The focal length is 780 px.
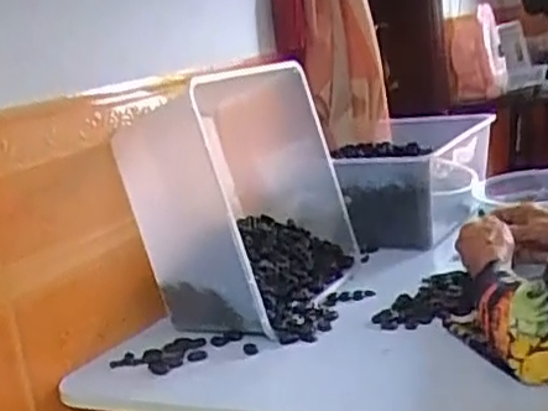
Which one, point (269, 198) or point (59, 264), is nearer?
point (59, 264)

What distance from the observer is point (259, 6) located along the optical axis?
1068 millimetres

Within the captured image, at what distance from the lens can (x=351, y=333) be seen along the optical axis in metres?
0.862

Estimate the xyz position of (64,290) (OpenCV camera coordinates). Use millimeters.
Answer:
(-245, 99, 912)

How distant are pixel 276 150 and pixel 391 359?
358 millimetres

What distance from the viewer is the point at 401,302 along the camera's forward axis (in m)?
0.933

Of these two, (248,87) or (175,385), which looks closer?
(175,385)

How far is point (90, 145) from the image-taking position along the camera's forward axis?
0.866 metres

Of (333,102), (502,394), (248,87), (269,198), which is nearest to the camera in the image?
(502,394)

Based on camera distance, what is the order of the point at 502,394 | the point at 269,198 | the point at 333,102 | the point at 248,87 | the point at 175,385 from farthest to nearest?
the point at 333,102
the point at 269,198
the point at 248,87
the point at 175,385
the point at 502,394

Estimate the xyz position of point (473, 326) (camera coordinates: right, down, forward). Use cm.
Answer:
(20.9, 12.6, 82.5)

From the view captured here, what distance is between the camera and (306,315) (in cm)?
90.9

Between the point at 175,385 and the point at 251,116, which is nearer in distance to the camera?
the point at 175,385

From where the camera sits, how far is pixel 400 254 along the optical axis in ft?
3.673

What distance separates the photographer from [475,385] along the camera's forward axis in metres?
0.690

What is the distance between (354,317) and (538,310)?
0.909 ft

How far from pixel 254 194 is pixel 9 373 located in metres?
0.460

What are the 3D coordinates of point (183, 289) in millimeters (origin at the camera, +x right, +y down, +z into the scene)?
(-103, 96, 893)

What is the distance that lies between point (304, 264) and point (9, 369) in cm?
40.4

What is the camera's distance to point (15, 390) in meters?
0.770

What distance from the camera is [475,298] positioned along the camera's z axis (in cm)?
85.5

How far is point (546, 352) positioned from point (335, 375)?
0.204 meters

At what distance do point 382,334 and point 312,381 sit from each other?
0.129 m
